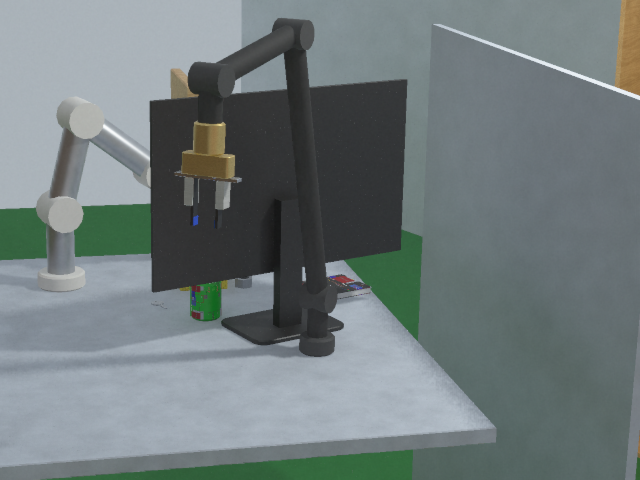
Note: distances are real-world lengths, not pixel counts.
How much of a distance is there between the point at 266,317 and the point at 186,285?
251 millimetres

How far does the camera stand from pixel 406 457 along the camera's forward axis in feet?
14.681

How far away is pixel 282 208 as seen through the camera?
108.46 inches

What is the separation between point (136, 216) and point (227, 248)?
15.643ft

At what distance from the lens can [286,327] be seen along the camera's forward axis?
2825mm

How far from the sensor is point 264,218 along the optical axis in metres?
2.768

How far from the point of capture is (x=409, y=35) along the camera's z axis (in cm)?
701.6

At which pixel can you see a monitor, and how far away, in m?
[269,195], 2.762 m

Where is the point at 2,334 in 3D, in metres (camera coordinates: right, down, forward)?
(-0.646, 0.192, 2.775)

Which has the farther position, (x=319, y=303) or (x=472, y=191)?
(x=472, y=191)

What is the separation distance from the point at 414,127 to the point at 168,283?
453.1 cm

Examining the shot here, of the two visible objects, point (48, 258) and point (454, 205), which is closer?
point (48, 258)

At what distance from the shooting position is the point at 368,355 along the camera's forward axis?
270.4cm

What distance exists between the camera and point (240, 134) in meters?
2.688

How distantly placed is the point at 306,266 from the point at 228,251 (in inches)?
7.25

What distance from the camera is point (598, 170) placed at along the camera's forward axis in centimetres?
250.3

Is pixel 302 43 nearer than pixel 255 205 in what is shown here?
Yes

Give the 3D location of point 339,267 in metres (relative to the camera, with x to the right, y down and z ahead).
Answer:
(0.047, 0.066, 3.291)
